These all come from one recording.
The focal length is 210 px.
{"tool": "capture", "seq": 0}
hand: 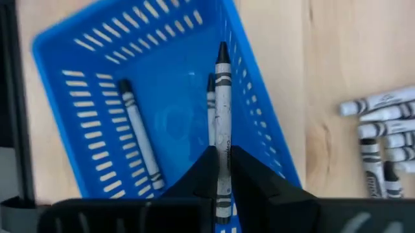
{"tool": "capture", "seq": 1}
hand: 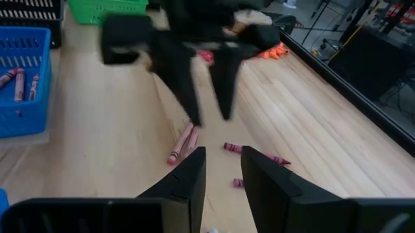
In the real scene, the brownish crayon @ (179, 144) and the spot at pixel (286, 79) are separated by 0.295 m, point to point.
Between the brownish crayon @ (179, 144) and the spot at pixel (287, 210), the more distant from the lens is the brownish crayon @ (179, 144).
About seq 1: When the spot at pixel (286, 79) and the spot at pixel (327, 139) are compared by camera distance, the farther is the spot at pixel (286, 79).
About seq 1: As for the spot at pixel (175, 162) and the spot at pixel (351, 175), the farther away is the spot at pixel (351, 175).
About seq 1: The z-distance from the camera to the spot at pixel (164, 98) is 0.323 m.
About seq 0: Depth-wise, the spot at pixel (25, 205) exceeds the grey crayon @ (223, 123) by 0.097 m.
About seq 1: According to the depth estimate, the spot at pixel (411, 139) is 0.365 m from the camera.
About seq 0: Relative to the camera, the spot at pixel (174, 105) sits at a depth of 0.159 m.
